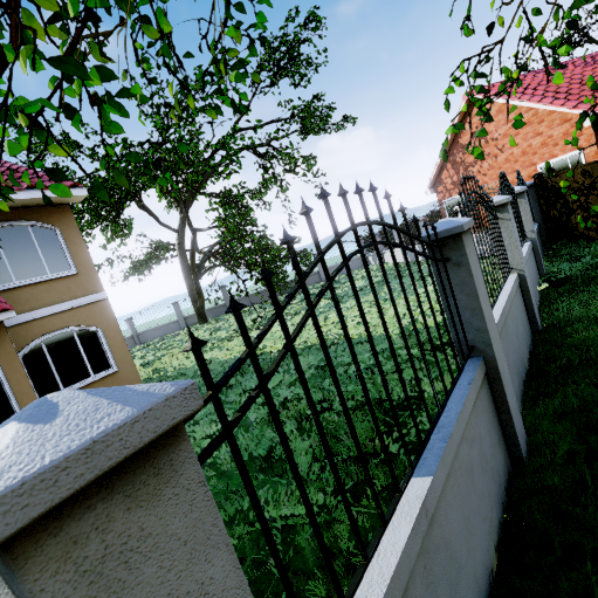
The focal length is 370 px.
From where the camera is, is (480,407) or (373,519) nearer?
(480,407)

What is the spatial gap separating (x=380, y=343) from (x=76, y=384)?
8138mm

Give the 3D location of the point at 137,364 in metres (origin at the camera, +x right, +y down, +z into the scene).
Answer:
(-7.77, 3.17, 17.85)

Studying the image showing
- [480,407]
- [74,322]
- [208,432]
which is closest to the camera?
[480,407]

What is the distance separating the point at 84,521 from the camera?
2.34ft

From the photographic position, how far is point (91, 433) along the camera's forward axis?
28.8 inches

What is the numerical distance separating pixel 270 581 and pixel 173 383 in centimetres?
356

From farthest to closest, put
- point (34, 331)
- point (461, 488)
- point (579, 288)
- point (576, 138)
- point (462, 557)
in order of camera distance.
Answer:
1. point (34, 331)
2. point (579, 288)
3. point (576, 138)
4. point (461, 488)
5. point (462, 557)

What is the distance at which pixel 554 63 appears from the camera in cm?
382

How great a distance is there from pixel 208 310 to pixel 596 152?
2403 centimetres

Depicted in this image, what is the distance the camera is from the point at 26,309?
9.49 m

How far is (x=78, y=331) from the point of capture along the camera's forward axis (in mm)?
10382

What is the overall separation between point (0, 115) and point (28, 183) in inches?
73.2

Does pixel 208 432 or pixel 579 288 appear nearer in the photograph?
pixel 208 432

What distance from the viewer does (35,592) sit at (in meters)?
0.64

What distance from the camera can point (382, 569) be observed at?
1.74 meters

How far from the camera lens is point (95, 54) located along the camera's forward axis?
6.66 ft

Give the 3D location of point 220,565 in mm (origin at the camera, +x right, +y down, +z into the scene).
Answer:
(-197, 668, 919)

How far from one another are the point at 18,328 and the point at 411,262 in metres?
18.1

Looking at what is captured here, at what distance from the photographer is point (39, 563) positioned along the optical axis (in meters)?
0.65

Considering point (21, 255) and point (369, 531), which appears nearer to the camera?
point (369, 531)

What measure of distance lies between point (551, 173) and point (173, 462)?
5.56 meters

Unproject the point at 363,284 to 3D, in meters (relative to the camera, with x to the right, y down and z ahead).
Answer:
(3.21, -0.68, 18.80)
